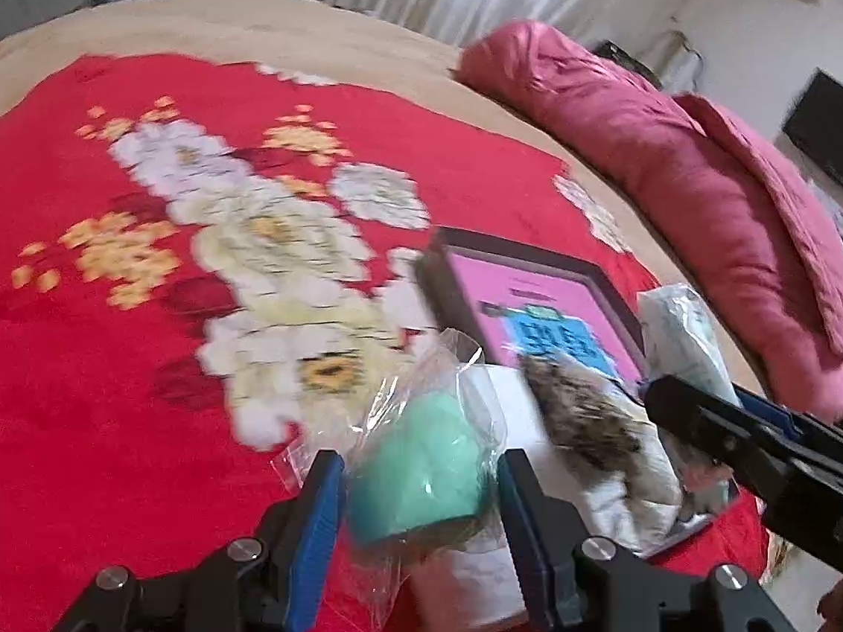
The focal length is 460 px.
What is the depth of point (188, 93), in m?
0.441
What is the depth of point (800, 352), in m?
0.533
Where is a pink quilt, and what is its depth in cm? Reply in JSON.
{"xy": [736, 211], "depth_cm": 68.4}
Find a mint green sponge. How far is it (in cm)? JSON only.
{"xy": [421, 476], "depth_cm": 10.4}
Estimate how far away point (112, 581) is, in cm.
6.1
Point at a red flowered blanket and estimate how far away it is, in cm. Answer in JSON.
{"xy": [165, 262], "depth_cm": 27.4}
